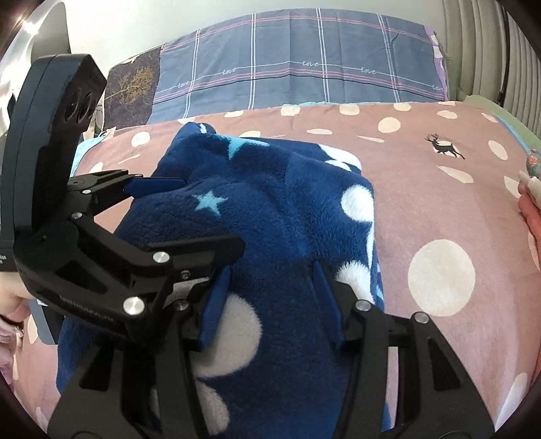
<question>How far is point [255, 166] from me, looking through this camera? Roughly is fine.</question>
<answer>16 centimetres</answer>
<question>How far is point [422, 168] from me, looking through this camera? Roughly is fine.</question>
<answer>22 centimetres</answer>
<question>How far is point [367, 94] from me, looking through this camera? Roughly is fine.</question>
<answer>67 centimetres</answer>
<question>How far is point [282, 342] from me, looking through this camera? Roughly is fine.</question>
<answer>8 centimetres</answer>
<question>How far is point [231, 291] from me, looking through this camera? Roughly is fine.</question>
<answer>11 centimetres</answer>
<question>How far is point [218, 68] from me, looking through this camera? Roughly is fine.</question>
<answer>76 centimetres</answer>
